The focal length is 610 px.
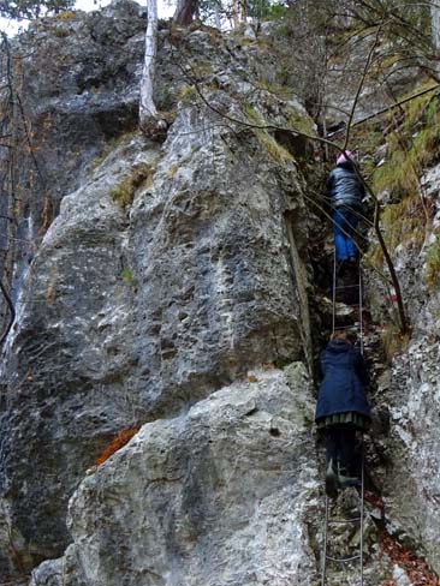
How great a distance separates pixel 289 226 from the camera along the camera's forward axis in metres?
8.42

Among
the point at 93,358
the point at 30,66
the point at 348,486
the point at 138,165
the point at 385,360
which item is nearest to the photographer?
the point at 348,486

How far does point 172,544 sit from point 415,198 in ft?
16.4

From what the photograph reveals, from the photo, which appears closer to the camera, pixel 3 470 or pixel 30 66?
pixel 3 470

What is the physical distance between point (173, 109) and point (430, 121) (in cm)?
452

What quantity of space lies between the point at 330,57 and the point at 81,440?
358 inches

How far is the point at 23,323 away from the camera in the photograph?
8.58 m

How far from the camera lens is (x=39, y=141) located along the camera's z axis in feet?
36.1

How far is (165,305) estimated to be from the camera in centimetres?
777

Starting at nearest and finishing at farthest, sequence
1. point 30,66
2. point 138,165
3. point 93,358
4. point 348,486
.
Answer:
point 348,486 < point 93,358 < point 138,165 < point 30,66

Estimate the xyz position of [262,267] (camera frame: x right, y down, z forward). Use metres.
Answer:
(0.52, -0.31, 7.36)

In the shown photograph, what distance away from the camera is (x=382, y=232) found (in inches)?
306

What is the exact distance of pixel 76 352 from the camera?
829 centimetres

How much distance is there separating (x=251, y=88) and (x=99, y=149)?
9.51ft

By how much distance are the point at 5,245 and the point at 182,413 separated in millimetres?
5476

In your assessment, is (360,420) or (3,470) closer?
(360,420)

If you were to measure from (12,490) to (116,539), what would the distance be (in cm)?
204

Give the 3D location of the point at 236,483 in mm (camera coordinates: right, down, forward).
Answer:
(171, 2020, 6290)

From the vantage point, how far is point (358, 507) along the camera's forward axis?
587cm

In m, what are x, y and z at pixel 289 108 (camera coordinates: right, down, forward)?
(1.23, -3.25, 10.99)

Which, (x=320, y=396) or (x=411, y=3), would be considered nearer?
(x=320, y=396)

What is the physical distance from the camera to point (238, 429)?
21.2ft

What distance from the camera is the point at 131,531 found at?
6720 mm
